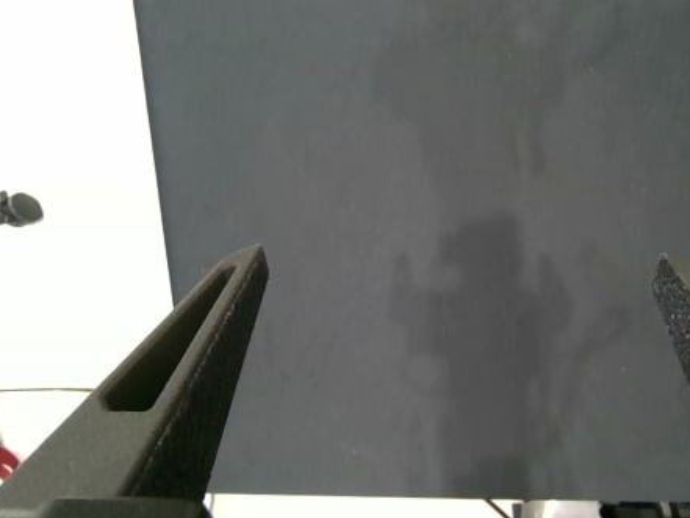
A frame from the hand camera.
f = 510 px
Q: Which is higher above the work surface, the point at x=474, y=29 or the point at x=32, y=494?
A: point at x=32, y=494
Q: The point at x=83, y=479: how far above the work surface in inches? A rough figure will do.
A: 13
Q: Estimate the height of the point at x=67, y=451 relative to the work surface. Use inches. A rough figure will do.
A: 13
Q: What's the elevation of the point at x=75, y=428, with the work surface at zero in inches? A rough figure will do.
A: 13
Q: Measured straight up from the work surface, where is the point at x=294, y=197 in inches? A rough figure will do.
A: 0
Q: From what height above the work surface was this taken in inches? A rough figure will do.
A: 15
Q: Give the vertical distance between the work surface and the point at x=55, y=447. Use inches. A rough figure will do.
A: 13
